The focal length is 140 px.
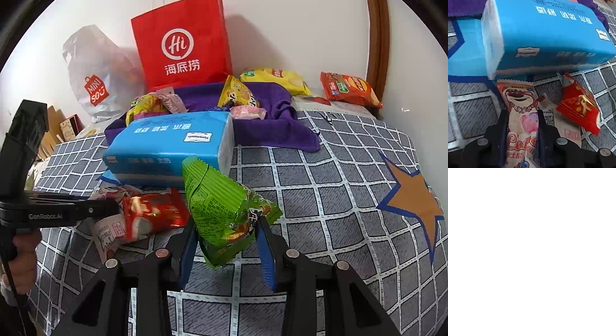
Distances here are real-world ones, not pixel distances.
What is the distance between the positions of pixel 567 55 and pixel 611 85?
0.14 metres

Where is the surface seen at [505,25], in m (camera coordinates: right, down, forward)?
(-0.020, -0.044, 0.101)

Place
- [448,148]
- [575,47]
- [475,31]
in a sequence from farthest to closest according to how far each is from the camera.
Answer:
[475,31] > [575,47] > [448,148]

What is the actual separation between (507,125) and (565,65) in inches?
3.64

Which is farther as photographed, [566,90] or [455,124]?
[566,90]

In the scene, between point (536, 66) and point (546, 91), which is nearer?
point (536, 66)

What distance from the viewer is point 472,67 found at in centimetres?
13.6

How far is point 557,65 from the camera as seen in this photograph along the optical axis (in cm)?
14.6

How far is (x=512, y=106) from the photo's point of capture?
115 mm

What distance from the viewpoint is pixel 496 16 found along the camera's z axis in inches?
4.10

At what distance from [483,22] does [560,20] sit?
90 millimetres

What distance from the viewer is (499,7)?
0.11 metres

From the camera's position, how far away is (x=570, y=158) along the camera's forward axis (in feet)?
0.22

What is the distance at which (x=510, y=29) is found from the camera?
0.10m

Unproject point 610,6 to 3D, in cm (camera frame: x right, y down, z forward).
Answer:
(40.0, -37.4, 55.7)

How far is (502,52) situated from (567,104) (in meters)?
0.08

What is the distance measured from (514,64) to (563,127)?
0.247ft

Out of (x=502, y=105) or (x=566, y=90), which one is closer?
(x=502, y=105)

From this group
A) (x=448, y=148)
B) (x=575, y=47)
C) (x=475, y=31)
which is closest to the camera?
(x=448, y=148)

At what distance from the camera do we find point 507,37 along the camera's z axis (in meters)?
0.10

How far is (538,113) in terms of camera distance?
4.50 inches

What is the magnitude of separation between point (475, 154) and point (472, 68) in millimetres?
93

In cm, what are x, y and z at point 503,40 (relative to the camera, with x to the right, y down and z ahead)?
(-2.0, -3.1, 9.7)
